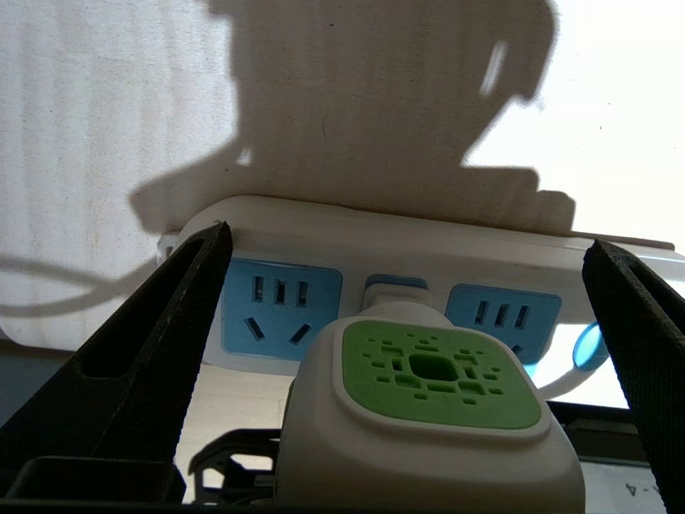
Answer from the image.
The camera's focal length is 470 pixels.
* **proximity winner the surface at <550, 99> vs the surface at <131, 417>:** The surface at <131, 417>
* **depth at the surface at <467, 130>:** 13 cm
* **the surface at <354, 97> distance from viewpoint:** 12 cm
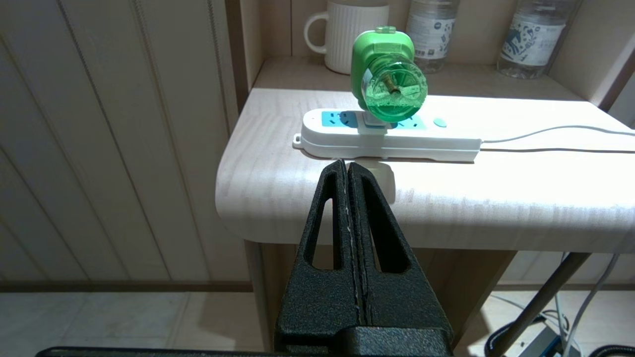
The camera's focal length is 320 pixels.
* **proximity winner the power strip @ <392, 141> vs the surface at <483, 42>:** The power strip @ <392, 141>
* **depth at the surface at <149, 101>:** 62 cm
* **the surface at <132, 304> distance from viewpoint:** 95 cm
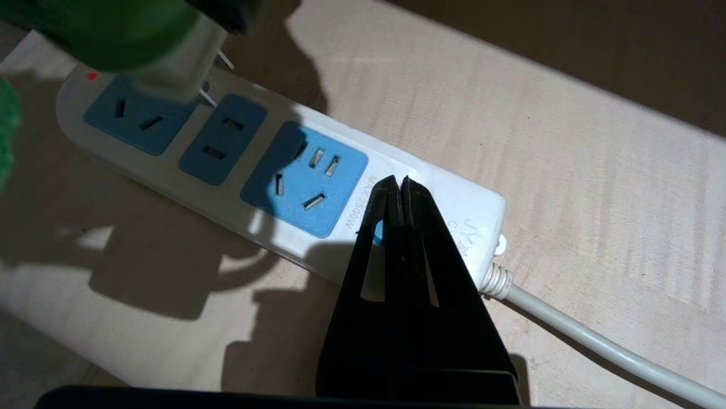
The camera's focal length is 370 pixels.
* **depth at the strip @ <471, 221>:** 13 cm
* **the surface at <404, 171> distance from viewpoint:** 13 cm
